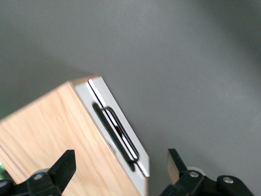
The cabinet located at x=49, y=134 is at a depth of 35.0 cm.
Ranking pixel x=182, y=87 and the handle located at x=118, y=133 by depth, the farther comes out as pixel x=182, y=87.
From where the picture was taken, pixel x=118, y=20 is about 48.1 cm away.
